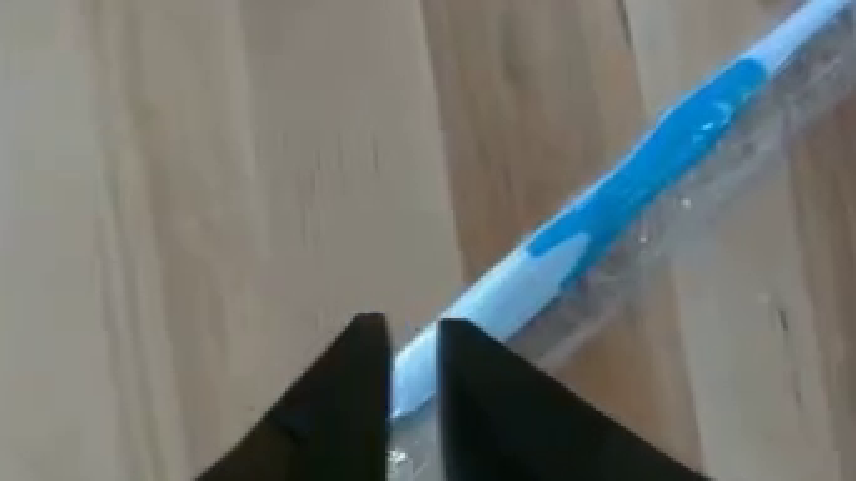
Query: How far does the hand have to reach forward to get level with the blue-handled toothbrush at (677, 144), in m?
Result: The blue-handled toothbrush at (677, 144) is 0.07 m ahead.
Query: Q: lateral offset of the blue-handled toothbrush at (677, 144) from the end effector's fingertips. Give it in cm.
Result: Just about 6 cm to the right.
